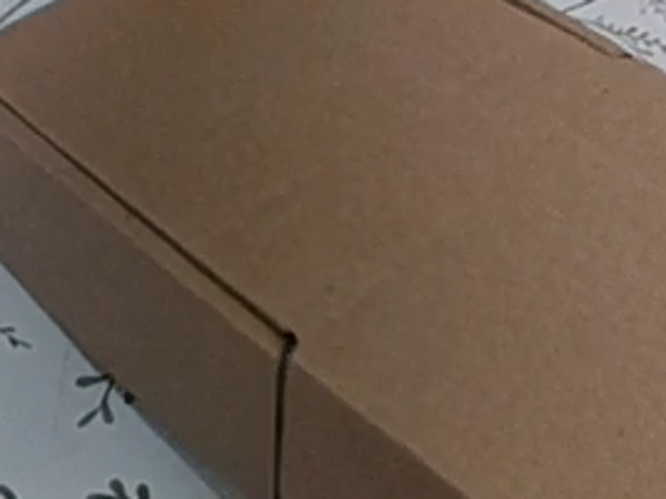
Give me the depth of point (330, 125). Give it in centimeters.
Approximately 14.9 cm
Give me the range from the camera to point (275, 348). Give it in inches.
Approximately 4.7 in
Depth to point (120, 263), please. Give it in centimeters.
Approximately 14.0 cm
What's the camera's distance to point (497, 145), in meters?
Approximately 0.147 m
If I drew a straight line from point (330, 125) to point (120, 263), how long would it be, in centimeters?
Approximately 4.4 cm
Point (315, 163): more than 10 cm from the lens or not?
Yes
